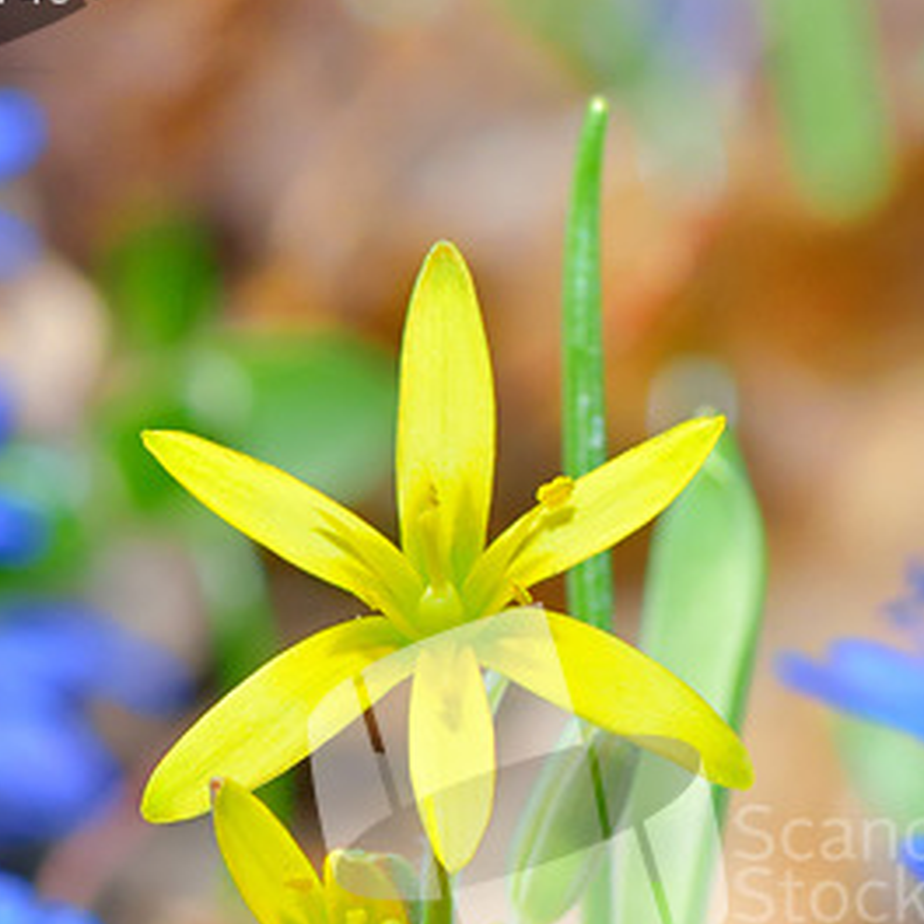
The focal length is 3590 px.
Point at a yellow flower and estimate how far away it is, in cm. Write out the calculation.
Location: (439, 596)
Edges: (145, 799), (719, 421)
Apparent span = sqrt((719 - 145)**2 + (799 - 421)**2) = 687 px
Real span ~ 2.9 cm
Distance from the camera = focal length * real span / apparent span = 3590 * 2.9 / 687 = 15.2 cm
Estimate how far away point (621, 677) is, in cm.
14.9
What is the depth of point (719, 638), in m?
0.198
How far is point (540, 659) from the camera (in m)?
0.150
